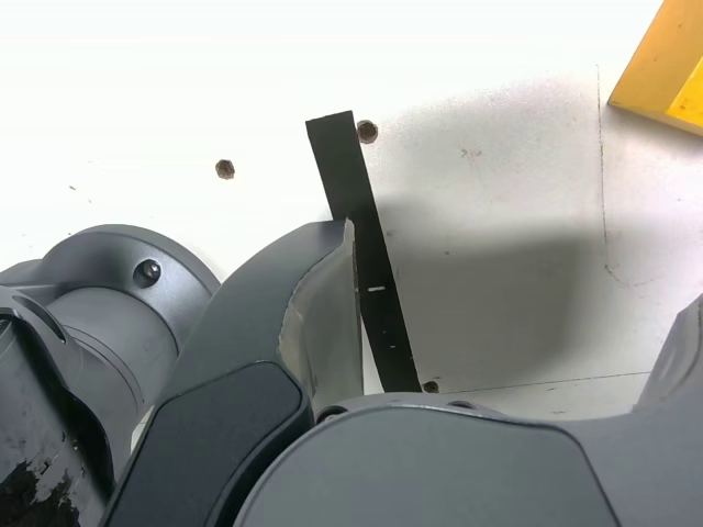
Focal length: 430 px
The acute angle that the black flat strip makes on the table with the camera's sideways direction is 75 deg.
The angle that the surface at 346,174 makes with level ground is 0 deg.
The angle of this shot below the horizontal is 63 deg.
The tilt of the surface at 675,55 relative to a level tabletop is 89 deg.
